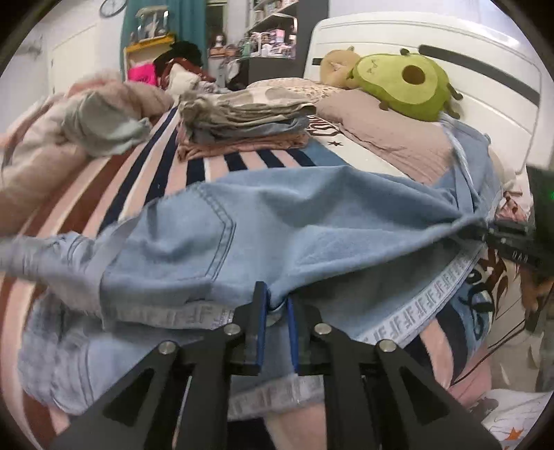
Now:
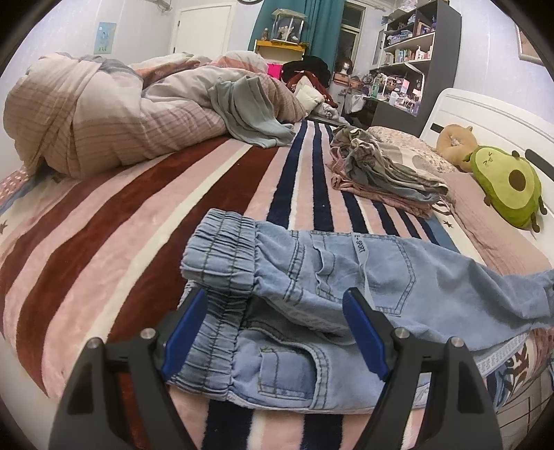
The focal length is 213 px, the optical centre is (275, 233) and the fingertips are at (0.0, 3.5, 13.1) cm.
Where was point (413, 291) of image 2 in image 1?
[236, 240]
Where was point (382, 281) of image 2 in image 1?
[172, 247]
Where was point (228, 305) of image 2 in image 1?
[49, 324]
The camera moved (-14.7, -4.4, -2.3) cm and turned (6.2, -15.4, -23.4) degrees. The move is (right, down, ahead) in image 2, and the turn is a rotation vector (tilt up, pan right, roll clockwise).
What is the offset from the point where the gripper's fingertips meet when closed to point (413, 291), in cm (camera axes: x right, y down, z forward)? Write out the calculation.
Match in image 1: (236, 240)
Lens distortion: too large to triangulate
Depth by eye ≈ 19.1 cm
Right of the camera ≈ 15.3 cm
Down from the camera ≈ 6.5 cm
From the fingertips = (right, down, depth) − fingertips = (15.3, 6.5, 19.1) − (0.0, 3.5, 13.1) = (15.3, 3.0, 6.0) cm
Would the fingertips close on that exact spot? no
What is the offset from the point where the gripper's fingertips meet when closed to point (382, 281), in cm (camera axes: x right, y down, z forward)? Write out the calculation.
Match in image 1: (172, 247)
Lens distortion: too large to triangulate
Depth by eye ≈ 19.3 cm
Right of the camera ≈ 11.0 cm
Down from the camera ≈ 4.9 cm
From the fingertips = (right, down, depth) − fingertips = (11.0, 4.9, 19.3) − (0.0, 3.5, 13.1) = (11.0, 1.4, 6.2) cm
Would the fingertips close on that exact spot? no
